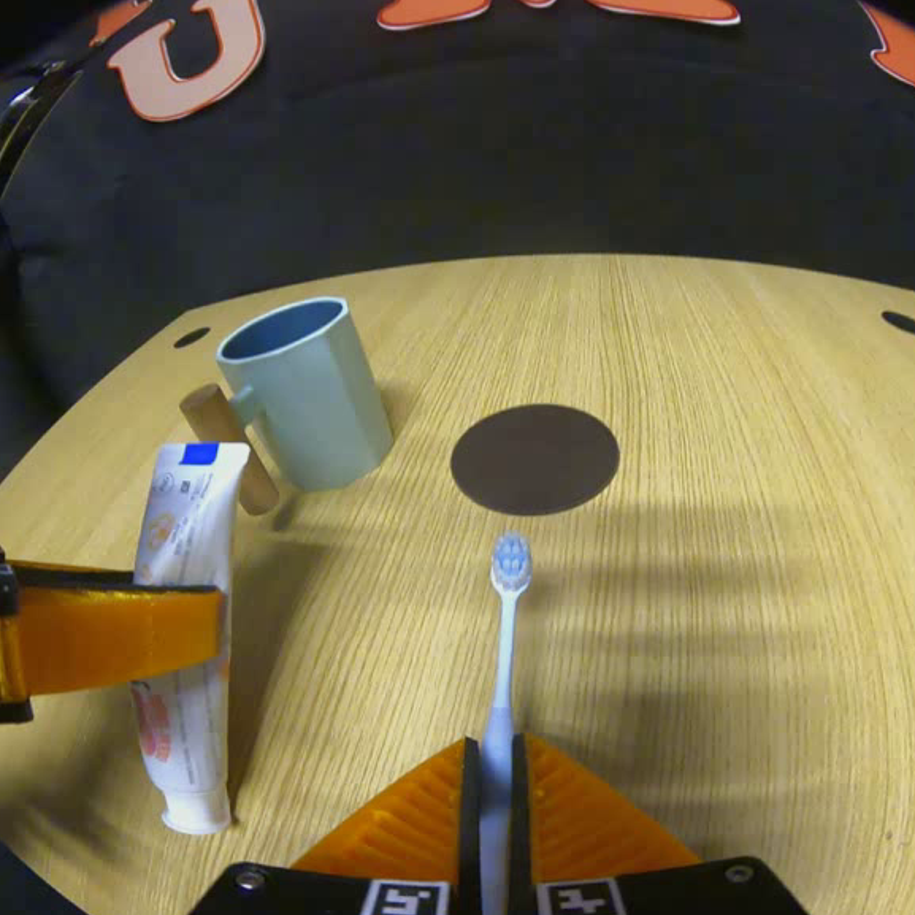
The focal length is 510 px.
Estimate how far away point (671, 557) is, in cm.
20.5
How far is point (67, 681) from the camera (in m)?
0.09
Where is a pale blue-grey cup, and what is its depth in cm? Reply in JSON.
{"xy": [295, 363], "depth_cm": 20.7}
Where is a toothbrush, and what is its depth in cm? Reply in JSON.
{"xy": [514, 554], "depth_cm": 17.7}
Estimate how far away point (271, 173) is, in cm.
40.8
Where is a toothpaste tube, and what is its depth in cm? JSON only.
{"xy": [189, 511], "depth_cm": 15.0}
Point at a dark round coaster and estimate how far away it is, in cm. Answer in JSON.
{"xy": [535, 455], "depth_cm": 25.9}
